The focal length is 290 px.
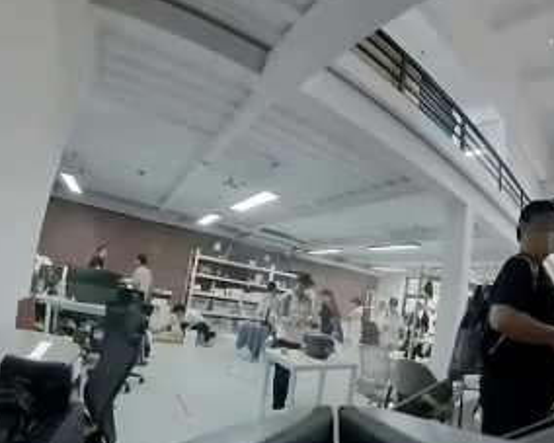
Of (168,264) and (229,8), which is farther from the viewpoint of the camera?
(168,264)

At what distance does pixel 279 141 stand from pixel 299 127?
36.6 centimetres

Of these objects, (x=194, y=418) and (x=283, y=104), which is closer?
(x=283, y=104)

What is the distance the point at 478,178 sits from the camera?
2807 mm

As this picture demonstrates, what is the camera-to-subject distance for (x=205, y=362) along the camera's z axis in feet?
14.050

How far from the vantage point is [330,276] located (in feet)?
16.588

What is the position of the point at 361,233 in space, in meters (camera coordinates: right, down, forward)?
(1.373, 0.174, 4.659)

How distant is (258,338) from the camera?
470.3 centimetres

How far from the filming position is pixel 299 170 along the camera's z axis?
11.826ft

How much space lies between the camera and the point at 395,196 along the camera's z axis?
333.6 cm

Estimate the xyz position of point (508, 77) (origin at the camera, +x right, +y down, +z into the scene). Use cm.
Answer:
(398.3, -277.6, 414.7)

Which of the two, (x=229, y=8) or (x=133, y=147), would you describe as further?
(x=133, y=147)

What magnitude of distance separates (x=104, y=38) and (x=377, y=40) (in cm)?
229.6

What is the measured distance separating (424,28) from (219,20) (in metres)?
3.473

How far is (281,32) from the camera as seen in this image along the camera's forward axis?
169.0cm

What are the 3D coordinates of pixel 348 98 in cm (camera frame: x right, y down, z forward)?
(48.1, -88.5, 201.3)

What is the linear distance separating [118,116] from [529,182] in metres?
7.523

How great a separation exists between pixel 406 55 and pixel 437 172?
1.311 metres

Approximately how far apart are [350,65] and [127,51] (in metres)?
1.636

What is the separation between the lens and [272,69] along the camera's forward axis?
5.778ft

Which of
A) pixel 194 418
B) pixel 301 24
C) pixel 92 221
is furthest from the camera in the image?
pixel 92 221

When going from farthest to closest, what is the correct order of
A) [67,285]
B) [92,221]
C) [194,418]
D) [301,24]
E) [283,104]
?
[92,221]
[67,285]
[194,418]
[283,104]
[301,24]

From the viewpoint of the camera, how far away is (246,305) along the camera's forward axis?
5.127 m
